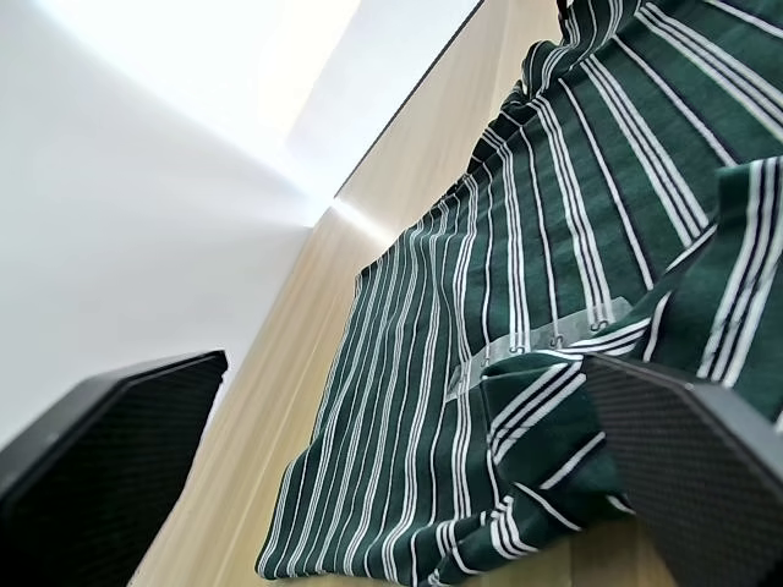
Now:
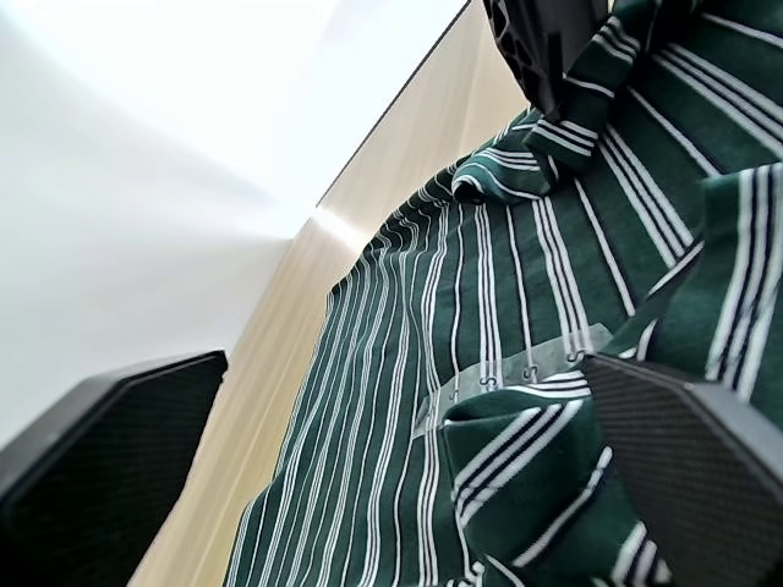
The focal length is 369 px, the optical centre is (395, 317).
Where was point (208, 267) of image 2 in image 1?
[233, 254]
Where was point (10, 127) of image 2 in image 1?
[44, 117]
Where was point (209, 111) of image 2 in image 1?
[233, 102]
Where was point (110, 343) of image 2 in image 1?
[143, 325]
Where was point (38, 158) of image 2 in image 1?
[72, 147]
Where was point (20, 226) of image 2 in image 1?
[56, 213]
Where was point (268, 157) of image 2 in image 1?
[289, 146]
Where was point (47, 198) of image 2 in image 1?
[81, 187]
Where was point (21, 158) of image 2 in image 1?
[56, 147]
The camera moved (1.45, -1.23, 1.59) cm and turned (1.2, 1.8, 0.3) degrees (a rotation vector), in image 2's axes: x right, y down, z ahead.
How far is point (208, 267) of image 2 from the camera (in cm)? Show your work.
Same point in image 1: (233, 254)
Lens distortion: small
With the camera's turn undone = (233, 254) rotated by (-1.2, -1.8, -0.3) degrees = (219, 262)
Parallax in x = 219 - 208 = 11 px
Pixels from centre = 219 - 395 = -176 px
Depth = (focal length * move right - pixels from centre * move ahead) / parallax = (369 * 1.45 - (-176) * 1.59) / 11 = (535.05 - (-279.84)) / 11 = 814.89 / 11 = 74.1 cm
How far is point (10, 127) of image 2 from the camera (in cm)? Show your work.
Same point in image 1: (44, 117)
Lens distortion: too large to triangulate
Depth by eye ~ 57.7 cm
